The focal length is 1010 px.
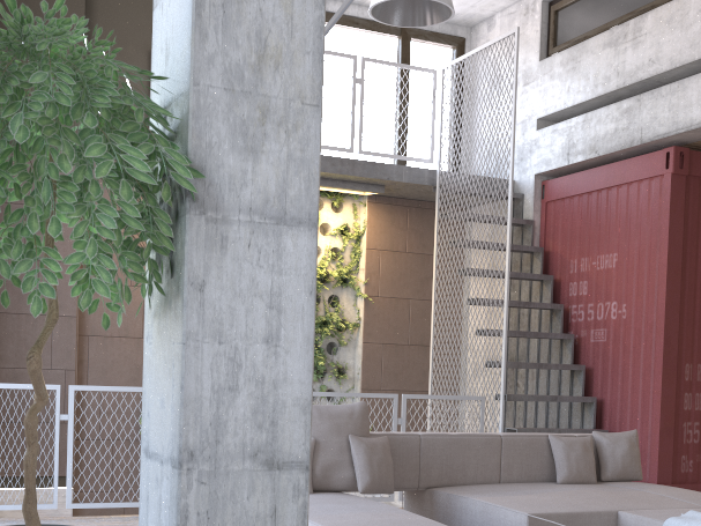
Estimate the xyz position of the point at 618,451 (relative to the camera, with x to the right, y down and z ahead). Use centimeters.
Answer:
(187, 130, 694)

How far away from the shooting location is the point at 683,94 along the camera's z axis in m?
8.66

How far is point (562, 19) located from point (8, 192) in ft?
27.3

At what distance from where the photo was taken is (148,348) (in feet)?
10.7

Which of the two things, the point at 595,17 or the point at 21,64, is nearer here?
the point at 21,64

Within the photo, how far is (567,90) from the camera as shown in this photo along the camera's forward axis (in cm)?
1016

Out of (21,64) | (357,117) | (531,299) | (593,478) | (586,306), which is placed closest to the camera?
(21,64)

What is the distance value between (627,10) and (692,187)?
1.80 meters

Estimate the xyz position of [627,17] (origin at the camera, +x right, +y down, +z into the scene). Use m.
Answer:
(2.50, -2.17, 9.54)

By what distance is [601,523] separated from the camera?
5.60 meters

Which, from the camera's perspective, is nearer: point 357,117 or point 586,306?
point 586,306

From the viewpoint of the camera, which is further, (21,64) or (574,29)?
(574,29)

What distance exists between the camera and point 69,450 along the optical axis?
753 cm

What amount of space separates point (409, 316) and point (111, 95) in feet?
27.9

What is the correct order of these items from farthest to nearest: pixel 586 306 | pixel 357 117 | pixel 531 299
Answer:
pixel 357 117, pixel 531 299, pixel 586 306

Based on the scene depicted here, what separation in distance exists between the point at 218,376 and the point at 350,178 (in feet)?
24.3

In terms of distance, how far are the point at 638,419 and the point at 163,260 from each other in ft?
21.9

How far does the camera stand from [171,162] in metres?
2.84

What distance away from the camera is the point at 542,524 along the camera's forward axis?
5432mm

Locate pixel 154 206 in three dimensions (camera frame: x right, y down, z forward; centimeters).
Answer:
(-55, -15, 289)

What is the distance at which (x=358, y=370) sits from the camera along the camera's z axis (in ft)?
35.8

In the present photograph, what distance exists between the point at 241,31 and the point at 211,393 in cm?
104

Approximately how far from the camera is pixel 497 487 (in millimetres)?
6413
